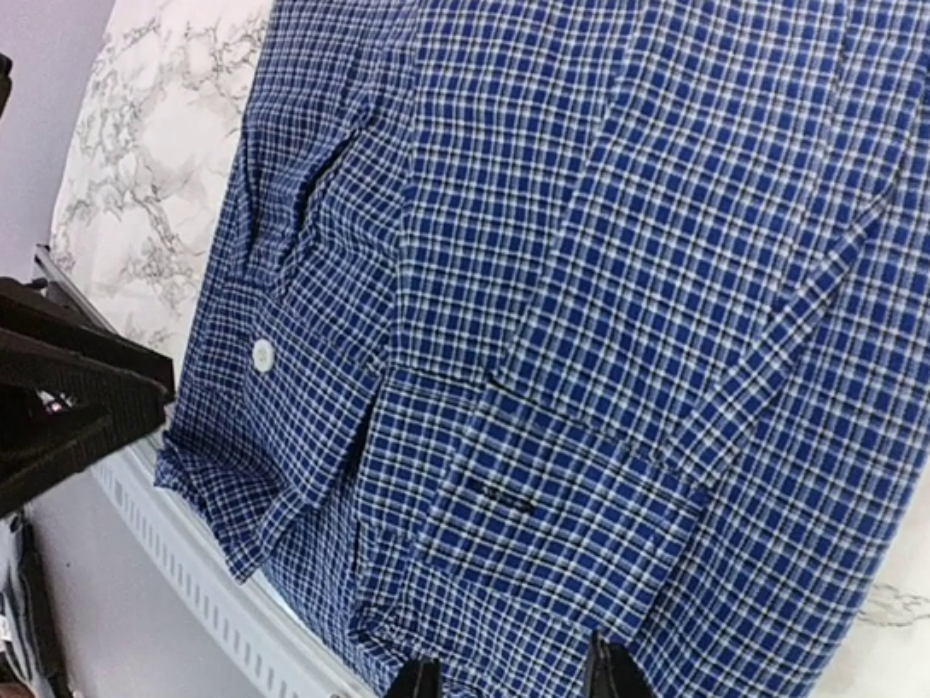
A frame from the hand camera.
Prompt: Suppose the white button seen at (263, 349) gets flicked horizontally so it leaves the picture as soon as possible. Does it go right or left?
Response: Left.

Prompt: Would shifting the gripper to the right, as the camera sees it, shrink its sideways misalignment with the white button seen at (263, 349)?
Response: No.

